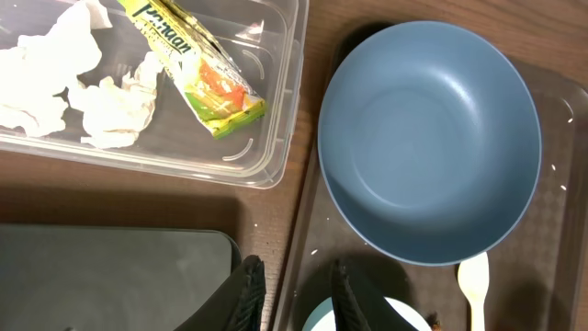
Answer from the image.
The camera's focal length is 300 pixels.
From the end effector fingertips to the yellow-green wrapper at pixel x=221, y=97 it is 188 millimetres.
